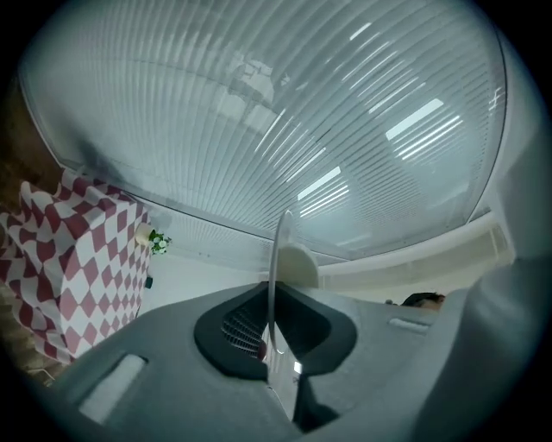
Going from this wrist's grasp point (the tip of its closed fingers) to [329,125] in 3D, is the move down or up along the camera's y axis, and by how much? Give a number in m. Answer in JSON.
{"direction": "up", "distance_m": 0.245}

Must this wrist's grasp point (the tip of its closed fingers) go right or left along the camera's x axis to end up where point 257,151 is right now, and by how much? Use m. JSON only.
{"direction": "left", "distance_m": 0.048}

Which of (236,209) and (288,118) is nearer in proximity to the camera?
(288,118)

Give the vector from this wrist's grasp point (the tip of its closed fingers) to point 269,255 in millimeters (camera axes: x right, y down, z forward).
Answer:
(-54, 268, 1091)

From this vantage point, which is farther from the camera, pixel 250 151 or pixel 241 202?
pixel 241 202

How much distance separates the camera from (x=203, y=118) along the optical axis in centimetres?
20.8

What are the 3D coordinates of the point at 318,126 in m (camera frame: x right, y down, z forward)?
(0.089, -0.190, 0.220)

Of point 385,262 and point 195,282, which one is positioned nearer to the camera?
point 385,262

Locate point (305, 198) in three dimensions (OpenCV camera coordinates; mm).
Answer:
(106, -78, 429)

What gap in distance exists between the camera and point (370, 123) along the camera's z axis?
0.190m

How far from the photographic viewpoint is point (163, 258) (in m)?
2.005

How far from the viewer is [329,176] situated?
33.7 cm

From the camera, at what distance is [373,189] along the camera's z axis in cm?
35.6

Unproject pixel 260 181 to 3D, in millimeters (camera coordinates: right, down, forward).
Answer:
(-42, -116, 374)

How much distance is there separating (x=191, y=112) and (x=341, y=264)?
1.725 m

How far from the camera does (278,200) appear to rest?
0.451 metres

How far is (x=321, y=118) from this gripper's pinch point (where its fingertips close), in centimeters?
28.1

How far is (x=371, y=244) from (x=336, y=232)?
0.433 meters

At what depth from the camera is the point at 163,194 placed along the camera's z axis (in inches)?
17.20

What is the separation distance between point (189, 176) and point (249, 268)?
2.358m

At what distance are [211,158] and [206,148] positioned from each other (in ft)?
0.107

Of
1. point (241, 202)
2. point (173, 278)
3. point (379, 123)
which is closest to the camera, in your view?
point (379, 123)

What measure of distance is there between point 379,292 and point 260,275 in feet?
8.219

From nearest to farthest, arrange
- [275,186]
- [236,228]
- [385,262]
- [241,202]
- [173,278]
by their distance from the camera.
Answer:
[275,186] < [241,202] < [236,228] < [385,262] < [173,278]

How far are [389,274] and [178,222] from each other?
8.985ft

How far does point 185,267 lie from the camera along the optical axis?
85.74 inches

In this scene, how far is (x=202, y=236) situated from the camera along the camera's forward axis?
0.869 meters
